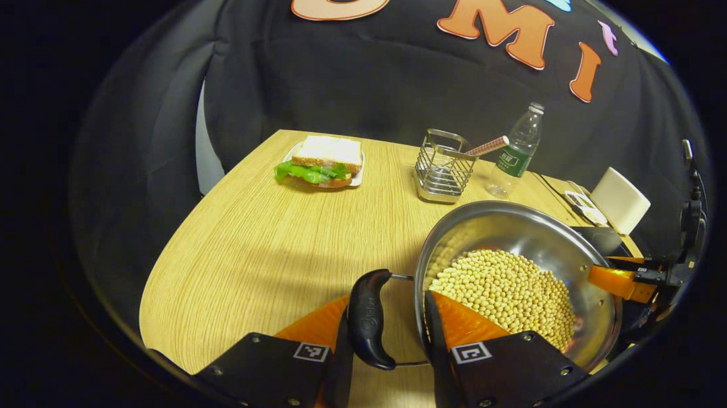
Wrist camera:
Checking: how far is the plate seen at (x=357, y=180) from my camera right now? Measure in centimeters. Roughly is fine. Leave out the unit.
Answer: 34
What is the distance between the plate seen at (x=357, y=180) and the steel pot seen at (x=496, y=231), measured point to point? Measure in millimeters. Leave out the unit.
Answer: 225
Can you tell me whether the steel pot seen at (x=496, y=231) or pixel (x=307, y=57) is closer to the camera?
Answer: steel pot seen at (x=496, y=231)
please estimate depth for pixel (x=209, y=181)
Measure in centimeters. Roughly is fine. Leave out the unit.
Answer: 68
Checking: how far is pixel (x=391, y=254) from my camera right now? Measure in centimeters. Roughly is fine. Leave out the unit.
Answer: 25
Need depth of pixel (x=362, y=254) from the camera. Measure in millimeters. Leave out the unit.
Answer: 239
